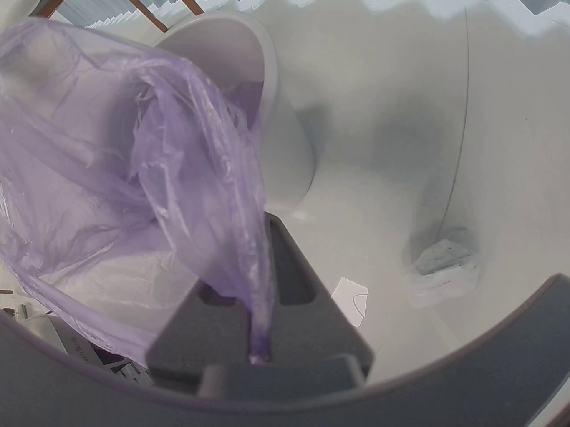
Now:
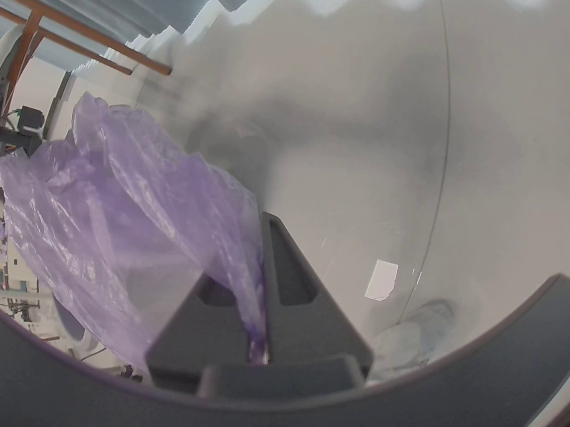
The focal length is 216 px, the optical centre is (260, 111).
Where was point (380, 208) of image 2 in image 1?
[419, 146]
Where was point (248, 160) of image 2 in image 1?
[302, 106]
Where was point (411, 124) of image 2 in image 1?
[441, 90]
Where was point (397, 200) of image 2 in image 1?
[431, 141]
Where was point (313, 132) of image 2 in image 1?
[366, 88]
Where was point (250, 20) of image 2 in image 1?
[304, 4]
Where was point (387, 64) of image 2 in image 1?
[426, 50]
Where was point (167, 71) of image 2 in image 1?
hidden
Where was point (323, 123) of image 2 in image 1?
[375, 82]
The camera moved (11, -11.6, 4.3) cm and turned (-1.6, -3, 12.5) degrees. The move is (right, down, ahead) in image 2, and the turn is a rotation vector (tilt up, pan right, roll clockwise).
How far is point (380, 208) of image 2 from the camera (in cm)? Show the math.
Match in image 1: (419, 146)
Lens distortion: too large to triangulate
Depth ≈ 20.9 cm
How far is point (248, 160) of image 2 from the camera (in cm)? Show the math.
Match in image 1: (302, 106)
Lens distortion: small
With the camera's turn undone = (302, 106) rotated by (1.6, 3, -12.5) degrees = (311, 90)
Shift in y = 90 - 160 = -70 px
Pixels from centre = 90 - 111 = -21 px
Depth = (focal length · move down - pixels from centre · move ahead) / shift = (216 · (-11.6) - (-21) · 4.3) / (-70) = (-2505.6 - (-90.3)) / (-70) = -2415.3 / (-70) = 34.5 cm
